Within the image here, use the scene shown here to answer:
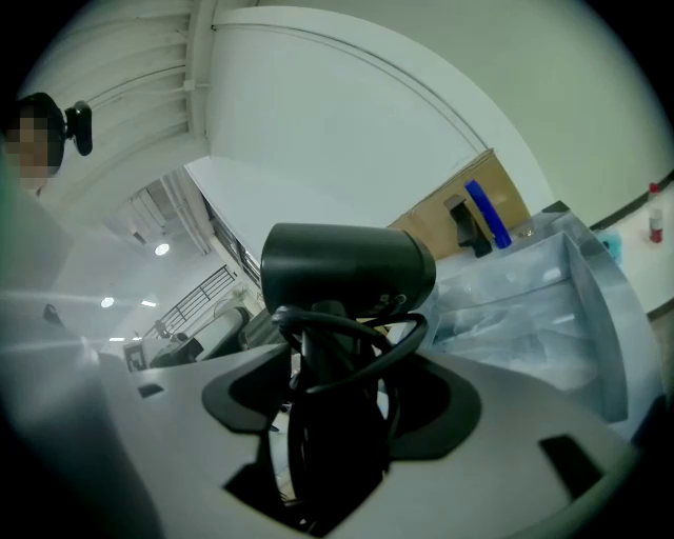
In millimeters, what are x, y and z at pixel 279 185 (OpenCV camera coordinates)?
(-328, -464, 837)

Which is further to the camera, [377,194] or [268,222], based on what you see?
[268,222]

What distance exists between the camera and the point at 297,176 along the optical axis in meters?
0.713

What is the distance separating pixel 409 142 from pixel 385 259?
0.467m

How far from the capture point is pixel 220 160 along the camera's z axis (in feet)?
3.516

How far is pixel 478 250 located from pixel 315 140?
675 millimetres

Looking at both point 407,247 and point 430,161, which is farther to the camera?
point 430,161

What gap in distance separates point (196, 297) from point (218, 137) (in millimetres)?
5463

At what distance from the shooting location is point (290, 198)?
85.0 centimetres

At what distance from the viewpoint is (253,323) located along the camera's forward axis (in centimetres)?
107.9

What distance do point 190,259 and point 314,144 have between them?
6227 millimetres

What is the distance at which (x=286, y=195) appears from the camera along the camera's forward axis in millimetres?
850

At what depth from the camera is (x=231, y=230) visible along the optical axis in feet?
6.735

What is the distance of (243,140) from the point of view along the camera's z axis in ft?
2.486

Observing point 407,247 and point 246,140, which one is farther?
point 246,140

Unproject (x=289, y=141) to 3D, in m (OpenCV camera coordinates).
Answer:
(-0.217, -0.572, 0.606)

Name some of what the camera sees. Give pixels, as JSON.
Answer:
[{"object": "cord", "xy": [362, 342]}]

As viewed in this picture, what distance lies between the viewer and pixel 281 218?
1035 mm
